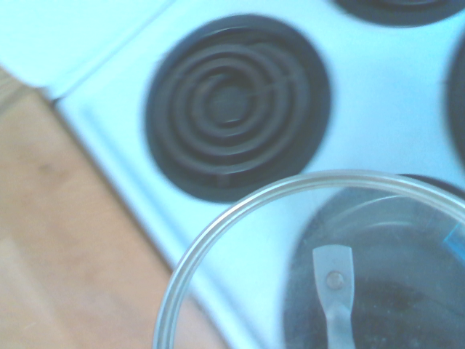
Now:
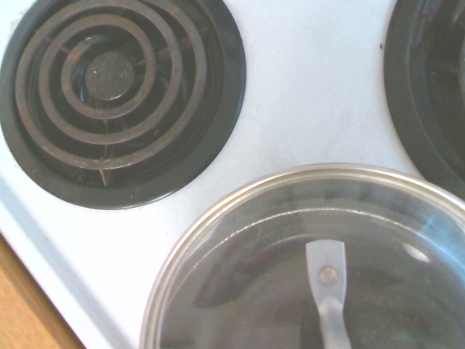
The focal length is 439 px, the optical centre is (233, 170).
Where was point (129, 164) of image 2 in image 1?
[244, 170]
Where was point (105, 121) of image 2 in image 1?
[225, 137]
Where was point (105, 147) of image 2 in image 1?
[224, 157]
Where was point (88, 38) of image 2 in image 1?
[212, 76]
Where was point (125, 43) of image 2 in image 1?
[240, 79]
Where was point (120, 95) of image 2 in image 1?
[236, 118]
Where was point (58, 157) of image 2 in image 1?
[190, 164]
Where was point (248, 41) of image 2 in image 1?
[335, 78]
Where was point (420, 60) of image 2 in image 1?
out of view
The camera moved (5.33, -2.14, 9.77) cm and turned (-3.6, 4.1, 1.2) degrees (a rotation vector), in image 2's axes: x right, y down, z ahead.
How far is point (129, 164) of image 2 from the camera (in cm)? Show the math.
In image 1: (244, 170)
Lens distortion: small
With the camera's turn undone = (244, 170) rotated by (3.6, -4.1, -1.2) degrees = (212, 142)
Disparity in x = 212 - 129 = 83 px
Pixels from centre = 212 - 233 = -21 px
Depth = (focal length * move right - pixels from centre * move ahead) / disparity = (439 * 5.33 - (-21) * 9.77) / 83 = (2339.87 - (-205.17)) / 83 = 2545.04 / 83 = 30.7 cm
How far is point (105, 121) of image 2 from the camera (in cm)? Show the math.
In image 1: (225, 137)
Lens distortion: small
With the camera's turn undone = (225, 137) rotated by (3.6, -4.1, -1.2) degrees = (192, 109)
Disparity in x = 192 - 105 = 87 px
Pixels from centre = 192 - 233 = -41 px
Depth = (focal length * move right - pixels from centre * move ahead) / disparity = (439 * 5.33 - (-41) * 9.77) / 87 = (2339.87 - (-400.57)) / 87 = 2740.44 / 87 = 31.5 cm
